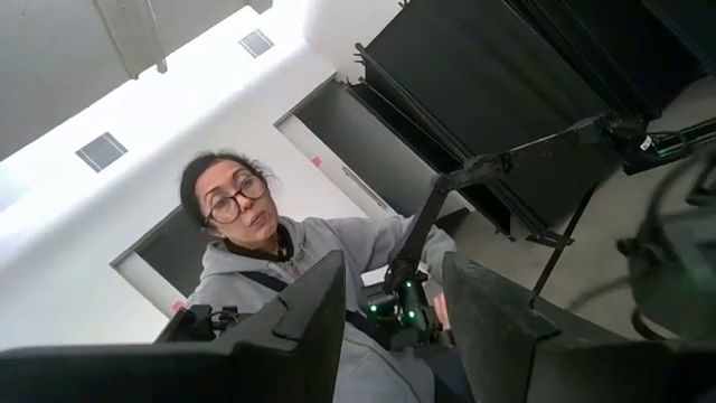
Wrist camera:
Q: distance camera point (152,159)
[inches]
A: About 113.1in.
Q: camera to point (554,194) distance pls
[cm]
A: About 246.6cm.
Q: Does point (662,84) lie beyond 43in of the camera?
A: Yes.
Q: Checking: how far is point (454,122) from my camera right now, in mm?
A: About 2289mm.
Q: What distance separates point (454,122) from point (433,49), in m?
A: About 0.464m.
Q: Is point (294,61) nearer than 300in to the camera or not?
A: Yes.
